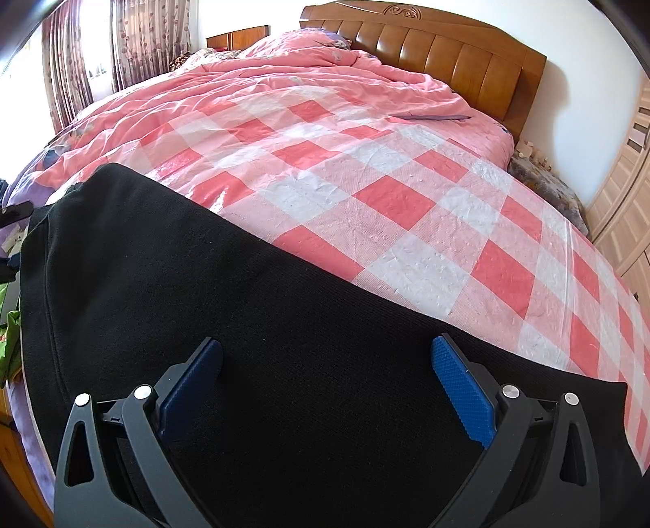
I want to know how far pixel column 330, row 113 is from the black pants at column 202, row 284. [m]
0.345 metres.
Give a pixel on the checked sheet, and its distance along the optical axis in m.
column 406, row 195, 0.212 metres
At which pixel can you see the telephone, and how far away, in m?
I can't tell, because I don't see any telephone.
